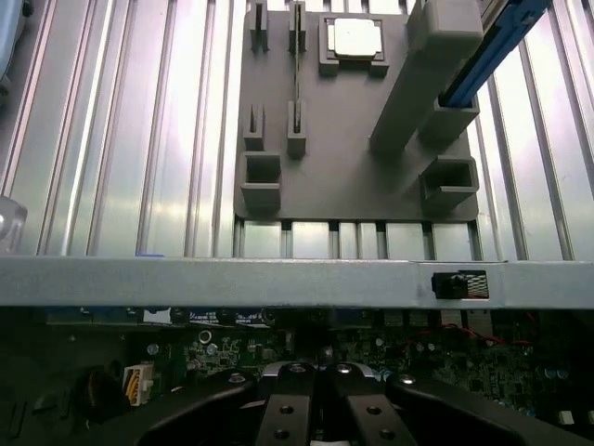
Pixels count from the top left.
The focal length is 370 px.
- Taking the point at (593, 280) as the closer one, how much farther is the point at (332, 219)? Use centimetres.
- 18.2cm.
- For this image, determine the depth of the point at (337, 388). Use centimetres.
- 10.1cm.
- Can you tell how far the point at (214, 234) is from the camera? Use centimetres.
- 30.8cm.
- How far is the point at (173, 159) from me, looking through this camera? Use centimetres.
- 32.6cm.
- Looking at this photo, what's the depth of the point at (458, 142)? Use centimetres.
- 33.2cm.
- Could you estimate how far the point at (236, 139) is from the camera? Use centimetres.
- 33.3cm.
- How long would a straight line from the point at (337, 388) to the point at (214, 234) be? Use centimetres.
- 22.6cm.
